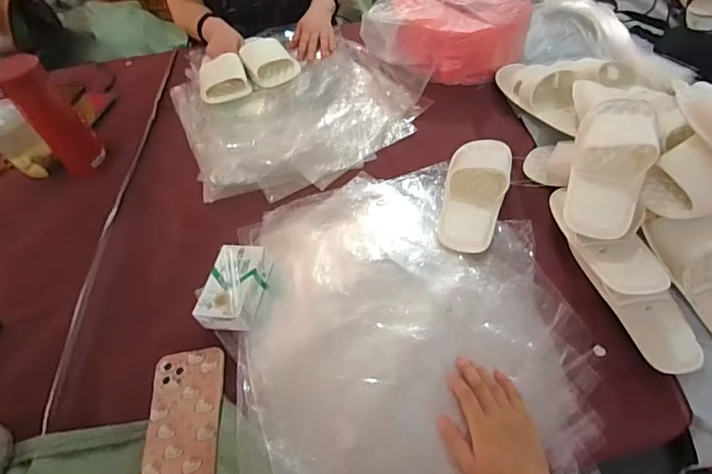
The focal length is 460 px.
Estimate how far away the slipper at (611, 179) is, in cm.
62.8
